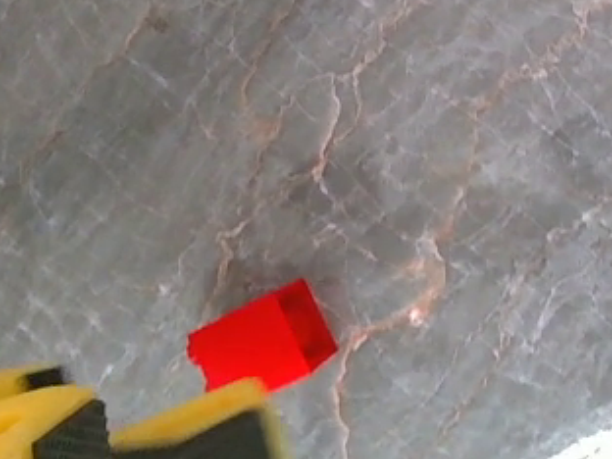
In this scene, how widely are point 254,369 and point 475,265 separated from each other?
8.7 cm

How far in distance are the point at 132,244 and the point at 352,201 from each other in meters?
0.097

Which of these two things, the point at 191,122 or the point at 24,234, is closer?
the point at 191,122

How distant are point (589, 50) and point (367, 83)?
0.082 meters

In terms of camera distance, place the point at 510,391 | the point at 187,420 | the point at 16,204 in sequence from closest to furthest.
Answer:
the point at 187,420, the point at 510,391, the point at 16,204

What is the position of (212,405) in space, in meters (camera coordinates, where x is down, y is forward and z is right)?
(0.042, 0.195, -0.022)

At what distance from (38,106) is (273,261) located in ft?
0.412

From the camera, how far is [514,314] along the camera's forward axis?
0.277m

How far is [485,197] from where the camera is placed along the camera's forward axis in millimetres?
276

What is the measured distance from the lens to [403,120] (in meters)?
0.283

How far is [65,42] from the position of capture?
0.330 meters

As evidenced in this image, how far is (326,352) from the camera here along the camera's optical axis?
293 millimetres

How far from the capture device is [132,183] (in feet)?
1.068

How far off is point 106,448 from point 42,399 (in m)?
0.013

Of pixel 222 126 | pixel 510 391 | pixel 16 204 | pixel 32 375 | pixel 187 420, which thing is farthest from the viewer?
pixel 16 204

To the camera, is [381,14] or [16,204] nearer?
[381,14]

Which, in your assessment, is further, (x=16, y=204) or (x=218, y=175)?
(x=16, y=204)

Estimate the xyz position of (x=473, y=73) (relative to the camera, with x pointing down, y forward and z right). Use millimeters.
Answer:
(-57, 272, 61)

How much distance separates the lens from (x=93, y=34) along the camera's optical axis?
0.325 metres

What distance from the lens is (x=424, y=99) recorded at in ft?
0.917

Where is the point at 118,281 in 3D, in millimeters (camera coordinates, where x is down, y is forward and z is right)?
(20, 332, -77)

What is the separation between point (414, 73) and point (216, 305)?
0.399 feet

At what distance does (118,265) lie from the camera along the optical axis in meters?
0.331
